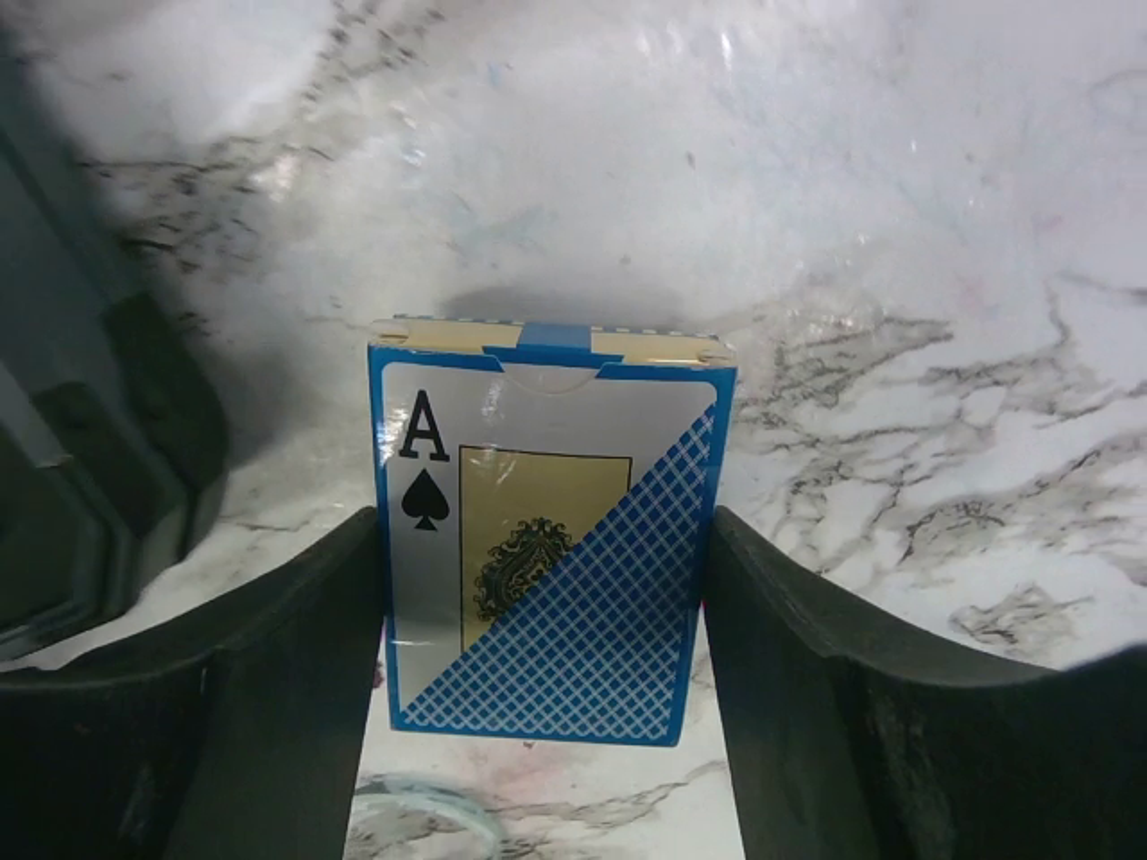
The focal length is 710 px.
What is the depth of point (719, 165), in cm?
14.4
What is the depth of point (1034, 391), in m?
0.16
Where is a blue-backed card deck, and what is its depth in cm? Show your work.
Location: (547, 455)
Edge pixels: (383, 521), (703, 540)
Size in the image = √((703 − 383)² + (540 − 521)²) = 321 px
Actual size ≈ 6.1 cm
Depth = focal length × actual size ÷ size in the image = 710 × 6.1 ÷ 321 = 13.5 cm
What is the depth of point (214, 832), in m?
0.07
